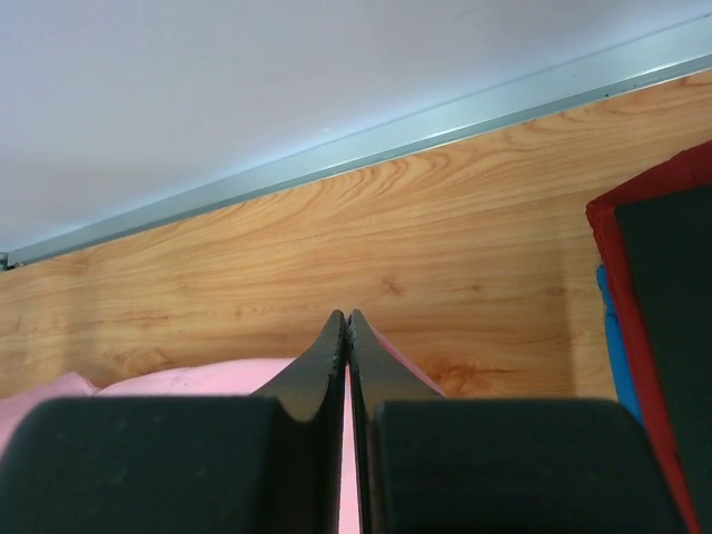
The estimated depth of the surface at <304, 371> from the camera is 9.4 cm.
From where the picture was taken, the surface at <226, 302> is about 38.0 cm away.
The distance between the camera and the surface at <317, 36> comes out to 22.2 cm.
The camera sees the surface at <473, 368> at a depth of 25.5 cm.
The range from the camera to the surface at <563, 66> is 24.7 cm.
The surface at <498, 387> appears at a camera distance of 24.5 cm.
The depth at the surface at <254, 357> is 35.3 cm.
